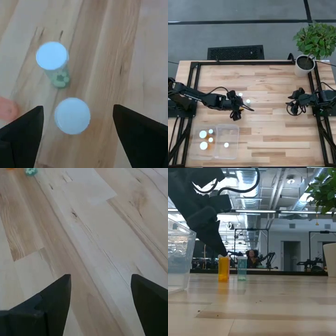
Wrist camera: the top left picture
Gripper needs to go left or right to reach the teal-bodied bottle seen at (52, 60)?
Left.

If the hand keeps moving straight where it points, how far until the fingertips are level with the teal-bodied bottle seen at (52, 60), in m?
0.026 m.

